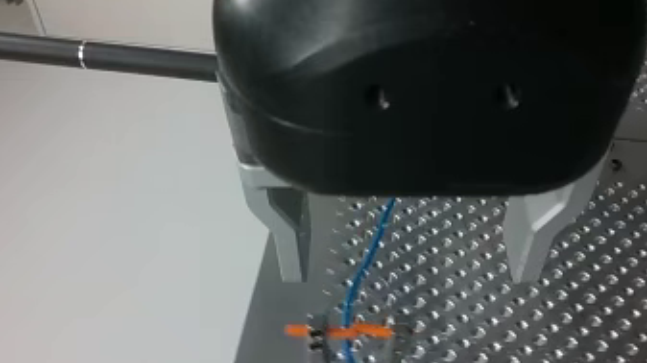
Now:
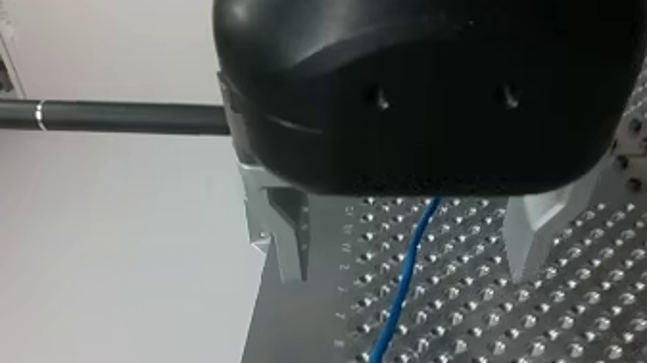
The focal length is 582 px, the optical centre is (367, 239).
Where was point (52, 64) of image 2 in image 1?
out of view
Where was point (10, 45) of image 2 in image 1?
out of view
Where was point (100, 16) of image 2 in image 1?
out of view
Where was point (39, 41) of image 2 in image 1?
out of view
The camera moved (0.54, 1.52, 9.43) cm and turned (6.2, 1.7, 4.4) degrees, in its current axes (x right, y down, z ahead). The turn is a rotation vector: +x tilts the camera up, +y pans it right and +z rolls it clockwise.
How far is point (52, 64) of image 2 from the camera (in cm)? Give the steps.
In image 1: out of view, so can't triangulate
Depth by eye ≈ 169.6 cm
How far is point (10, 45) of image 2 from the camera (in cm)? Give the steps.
In image 1: out of view, so can't triangulate
Depth by eye ≈ 166.2 cm
